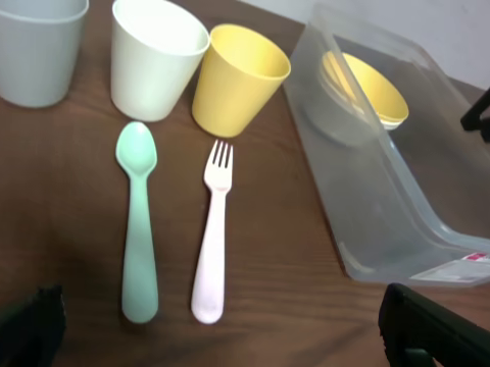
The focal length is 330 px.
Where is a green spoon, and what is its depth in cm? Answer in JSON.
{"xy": [135, 147], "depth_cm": 27.2}
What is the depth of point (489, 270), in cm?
26.2
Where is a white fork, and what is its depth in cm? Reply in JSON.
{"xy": [207, 305], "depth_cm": 21.7}
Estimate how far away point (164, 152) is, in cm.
29.2
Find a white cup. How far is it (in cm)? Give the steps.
Location: (155, 74)
Opposite edges: (111, 60), (199, 60)
Size in pixels = 199 − 111 = 88 px
Real size ≈ 7.0 cm
Distance from the camera = focal length × real size / size in pixels = 330 × 7.0 / 88 = 26.2 cm
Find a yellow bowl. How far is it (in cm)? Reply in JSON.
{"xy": [384, 96], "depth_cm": 41.0}
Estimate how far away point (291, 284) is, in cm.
26.0
